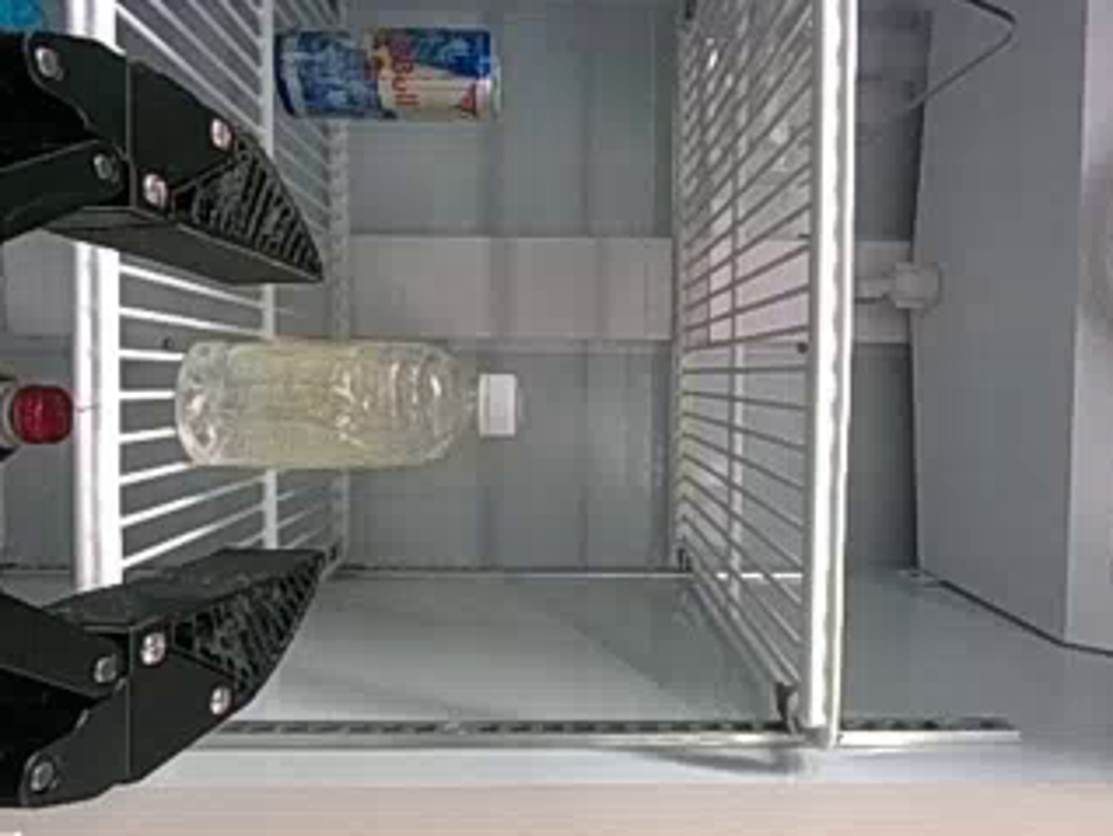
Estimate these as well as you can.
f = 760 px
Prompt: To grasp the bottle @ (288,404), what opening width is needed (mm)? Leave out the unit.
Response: 56

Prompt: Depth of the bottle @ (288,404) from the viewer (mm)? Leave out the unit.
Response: 338

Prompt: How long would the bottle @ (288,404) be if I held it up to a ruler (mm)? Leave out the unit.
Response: 151

